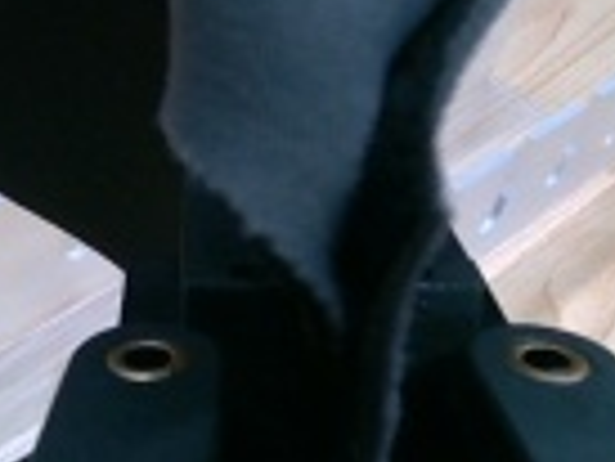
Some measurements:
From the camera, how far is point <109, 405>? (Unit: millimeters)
Close to 71 millimeters.

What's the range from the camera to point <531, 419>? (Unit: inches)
Its depth is about 2.8 inches.

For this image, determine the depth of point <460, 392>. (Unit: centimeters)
8.0 centimeters or so.

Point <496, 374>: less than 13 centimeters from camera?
yes

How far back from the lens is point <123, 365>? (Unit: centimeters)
Roughly 7.8 centimeters from the viewpoint.

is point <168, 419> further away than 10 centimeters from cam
no

